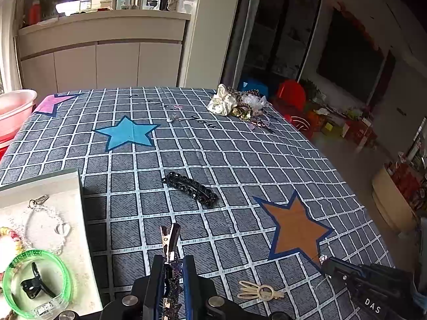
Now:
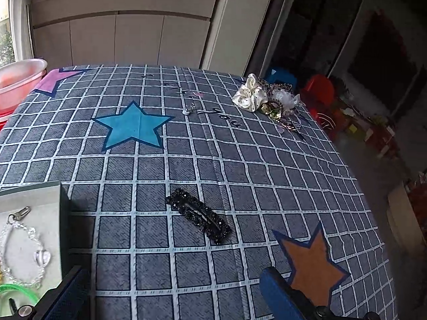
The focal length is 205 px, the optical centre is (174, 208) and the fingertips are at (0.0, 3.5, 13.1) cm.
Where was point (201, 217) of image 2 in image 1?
[192, 189]
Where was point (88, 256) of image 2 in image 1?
[103, 224]
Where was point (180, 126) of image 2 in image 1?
[166, 130]
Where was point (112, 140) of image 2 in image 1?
[113, 144]
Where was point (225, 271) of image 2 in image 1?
[218, 227]
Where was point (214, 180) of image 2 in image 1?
[199, 165]
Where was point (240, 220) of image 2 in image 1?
[224, 191]
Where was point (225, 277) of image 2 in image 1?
[219, 231]
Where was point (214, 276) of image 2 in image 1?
[210, 230]
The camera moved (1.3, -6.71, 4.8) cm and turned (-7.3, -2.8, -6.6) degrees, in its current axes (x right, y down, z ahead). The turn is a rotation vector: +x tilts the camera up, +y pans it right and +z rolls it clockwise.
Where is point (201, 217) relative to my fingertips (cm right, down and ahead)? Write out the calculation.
Match in image 1: (192, 189)
Lens distortion: small
Without the rotation = (192, 189) rotated by (7.3, 2.8, 6.6) degrees = (206, 165)
Disparity in y = 165 - 217 = -52 px
Pixels from centre = 165 - 208 = -43 px
Depth = (focal length × move down - pixels from centre × move ahead) / disparity = (205 × (-6.71) - (-43) × 4.8) / (-52) = (-1375.55 - (-206.4)) / (-52) = -1169.15 / (-52) = 22.5 cm
Right of the camera = (x - centre x) × depth / focal length = (201 - 174) × 22.5 / 205 = 3.0 cm
Down from the camera = (y - centre y) × depth / focal length = (217 - 208) × 22.5 / 205 = 1.0 cm
From the fingertips = (right, down, depth) - fingertips = (3.0, 1.0, 22.5) - (0.0, 3.5, 13.1) = (3.0, -2.5, 9.4) cm
Between the fingers? no
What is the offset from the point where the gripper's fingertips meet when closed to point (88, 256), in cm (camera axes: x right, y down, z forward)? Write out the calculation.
Match in image 1: (103, 224)
Lens distortion: small
Without the rotation = (103, 224) rotated by (7.3, 2.8, 6.6) degrees = (114, 190)
Disparity in y = 190 - 256 = -66 px
Pixels from centre = 190 - 208 = -18 px
Depth = (focal length × move down - pixels from centre × move ahead) / disparity = (205 × (-6.71) - (-18) × 4.8) / (-66) = (-1375.55 - (-86.4)) / (-66) = -1289.15 / (-66) = 19.5 cm
Right of the camera ≈ -8.9 cm
Down from the camera ≈ 4.9 cm
From the fingertips = (right, down, depth) - fingertips = (-8.9, 4.9, 19.5) - (0.0, 3.5, 13.1) = (-8.9, 1.4, 6.4) cm
Between the fingers? no
